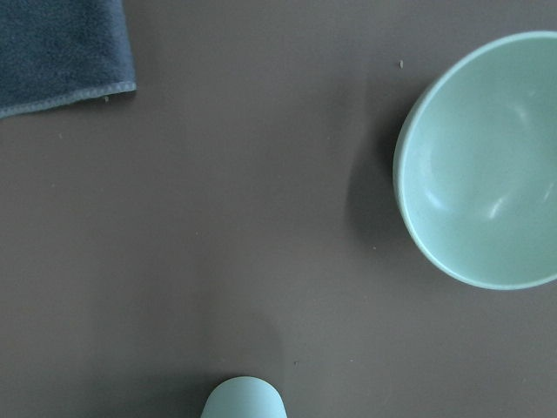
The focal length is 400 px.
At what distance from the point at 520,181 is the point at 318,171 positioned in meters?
0.132

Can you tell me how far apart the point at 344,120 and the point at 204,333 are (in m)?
0.181

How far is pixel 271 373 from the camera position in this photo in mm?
304

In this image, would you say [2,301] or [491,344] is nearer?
[2,301]

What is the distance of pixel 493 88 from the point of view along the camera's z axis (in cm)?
24.8

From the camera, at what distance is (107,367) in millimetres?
296

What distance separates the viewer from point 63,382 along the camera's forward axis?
0.973 ft

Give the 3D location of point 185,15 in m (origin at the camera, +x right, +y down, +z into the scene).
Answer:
(-0.057, -0.118, 0.246)

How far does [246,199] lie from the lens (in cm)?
27.4

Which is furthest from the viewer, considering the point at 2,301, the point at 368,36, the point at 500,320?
the point at 500,320

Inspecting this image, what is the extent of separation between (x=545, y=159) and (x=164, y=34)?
10.01 inches

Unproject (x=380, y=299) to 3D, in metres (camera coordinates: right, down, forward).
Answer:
(0.075, 0.067, 0.295)

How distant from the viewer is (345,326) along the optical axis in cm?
29.9

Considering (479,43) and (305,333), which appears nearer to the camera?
(479,43)

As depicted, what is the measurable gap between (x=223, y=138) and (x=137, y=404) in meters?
0.211

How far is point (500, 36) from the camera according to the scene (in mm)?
259

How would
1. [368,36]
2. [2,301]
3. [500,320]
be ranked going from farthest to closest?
[500,320] → [2,301] → [368,36]

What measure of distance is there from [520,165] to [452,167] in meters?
0.043

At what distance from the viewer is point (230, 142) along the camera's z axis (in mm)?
265

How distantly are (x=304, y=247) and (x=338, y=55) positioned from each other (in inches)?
5.12

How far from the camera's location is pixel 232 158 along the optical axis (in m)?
0.267

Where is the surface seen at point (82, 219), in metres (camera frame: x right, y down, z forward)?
(-0.132, 0.008, 0.271)

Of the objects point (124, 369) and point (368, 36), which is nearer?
point (368, 36)
